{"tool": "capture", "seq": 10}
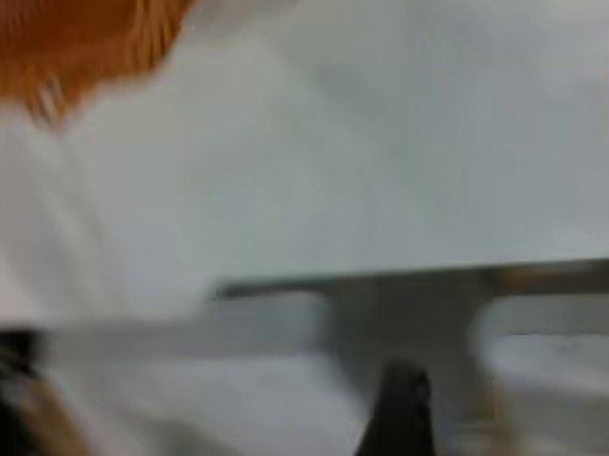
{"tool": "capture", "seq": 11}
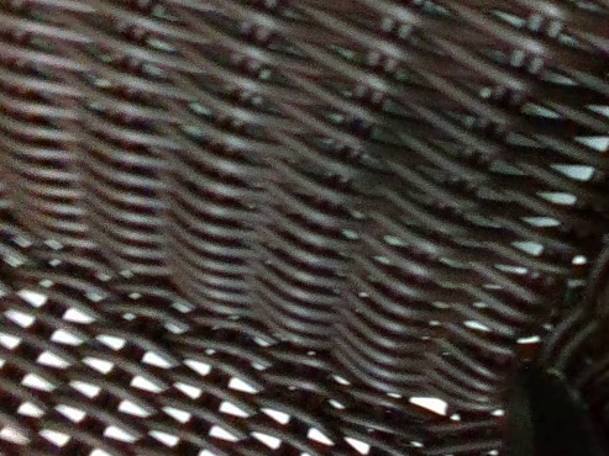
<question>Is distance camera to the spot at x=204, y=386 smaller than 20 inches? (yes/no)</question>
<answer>yes</answer>
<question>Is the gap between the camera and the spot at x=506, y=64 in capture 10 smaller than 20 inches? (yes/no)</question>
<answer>yes</answer>
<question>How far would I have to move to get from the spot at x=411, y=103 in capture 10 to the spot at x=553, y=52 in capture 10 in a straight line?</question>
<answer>About 2.7 inches, straight-line.</answer>
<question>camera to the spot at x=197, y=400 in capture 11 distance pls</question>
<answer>Roughly 8.0 inches from the viewpoint.</answer>
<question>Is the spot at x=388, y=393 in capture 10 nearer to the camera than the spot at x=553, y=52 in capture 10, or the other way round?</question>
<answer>That would be the spot at x=388, y=393 in capture 10.</answer>
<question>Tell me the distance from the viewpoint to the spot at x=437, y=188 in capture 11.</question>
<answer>Maybe 6.5 inches.</answer>
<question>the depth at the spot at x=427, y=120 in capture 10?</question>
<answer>13.0 inches or so.</answer>
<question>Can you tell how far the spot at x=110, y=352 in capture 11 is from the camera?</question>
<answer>Roughly 8.2 inches.</answer>
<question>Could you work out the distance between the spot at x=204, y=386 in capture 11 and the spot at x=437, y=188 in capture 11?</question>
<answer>3.4 inches or so.</answer>
